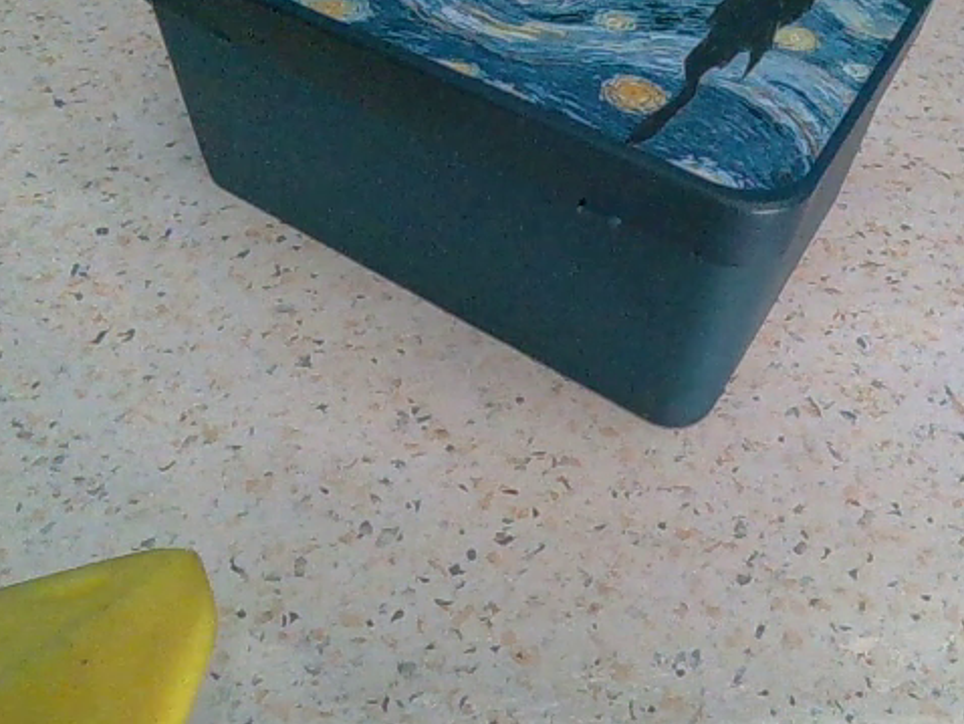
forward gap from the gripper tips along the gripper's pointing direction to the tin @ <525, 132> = 8.4 centimeters
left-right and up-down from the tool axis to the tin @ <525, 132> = left by 1.4 centimeters / up by 3.5 centimeters
